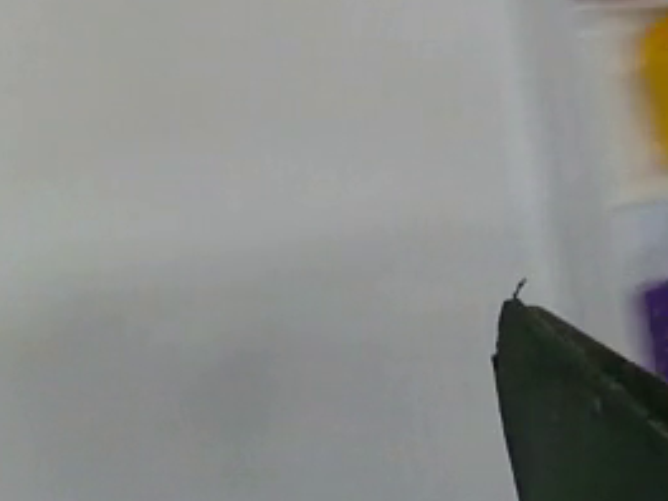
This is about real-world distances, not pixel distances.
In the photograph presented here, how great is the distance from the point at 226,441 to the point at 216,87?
0.13 metres

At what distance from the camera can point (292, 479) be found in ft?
1.21

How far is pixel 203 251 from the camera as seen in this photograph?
0.36m

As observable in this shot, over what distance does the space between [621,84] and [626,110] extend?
1.1 centimetres

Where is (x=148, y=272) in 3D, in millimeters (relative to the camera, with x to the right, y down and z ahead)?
(-67, 8, 354)

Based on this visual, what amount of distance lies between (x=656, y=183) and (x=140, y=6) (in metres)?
0.23

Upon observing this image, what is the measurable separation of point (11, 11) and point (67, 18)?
20mm

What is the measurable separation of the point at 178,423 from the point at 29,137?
11.4 cm

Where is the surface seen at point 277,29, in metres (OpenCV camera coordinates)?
(-0.022, -0.086, 0.383)

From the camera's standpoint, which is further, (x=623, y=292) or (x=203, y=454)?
(x=623, y=292)

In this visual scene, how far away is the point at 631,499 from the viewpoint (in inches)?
3.88

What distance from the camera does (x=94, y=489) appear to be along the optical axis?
34.1 cm

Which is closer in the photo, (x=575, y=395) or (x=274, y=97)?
(x=575, y=395)

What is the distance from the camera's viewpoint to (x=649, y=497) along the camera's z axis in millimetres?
94

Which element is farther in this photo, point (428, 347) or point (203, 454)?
point (428, 347)

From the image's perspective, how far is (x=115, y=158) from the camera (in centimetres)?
35.3

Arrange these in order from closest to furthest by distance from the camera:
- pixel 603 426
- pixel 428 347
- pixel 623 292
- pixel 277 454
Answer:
1. pixel 603 426
2. pixel 277 454
3. pixel 428 347
4. pixel 623 292

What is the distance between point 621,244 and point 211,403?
0.19 metres

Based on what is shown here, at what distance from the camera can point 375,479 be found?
382 millimetres

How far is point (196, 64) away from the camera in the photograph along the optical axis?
36.8 cm

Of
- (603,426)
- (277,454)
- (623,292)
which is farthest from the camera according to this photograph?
(623,292)

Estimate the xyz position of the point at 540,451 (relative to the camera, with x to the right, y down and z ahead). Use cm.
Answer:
(2.6, 2.5, 12.9)

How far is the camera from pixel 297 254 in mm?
378
